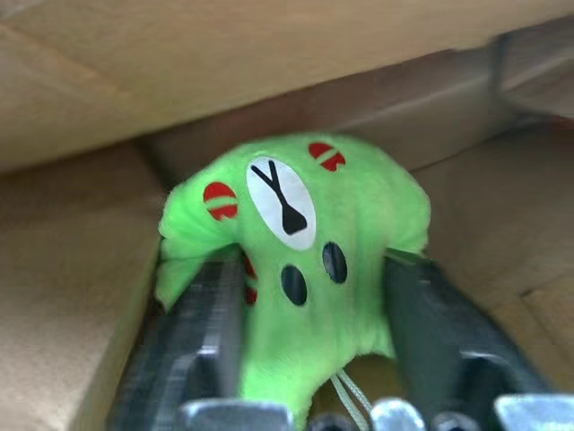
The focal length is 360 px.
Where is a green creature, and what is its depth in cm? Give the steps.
Location: (314, 206)
Opposite edges: (218, 159), (383, 354)
Apparent span = sqrt((383 - 218)**2 + (354 - 159)**2) = 255 px
Actual span ~ 6.9 cm
Distance from the camera = focal length * actual span / apparent span = 360 * 6.9 / 255 = 9.7 cm
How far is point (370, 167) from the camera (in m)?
0.102
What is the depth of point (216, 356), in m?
0.062
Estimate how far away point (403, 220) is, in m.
0.102
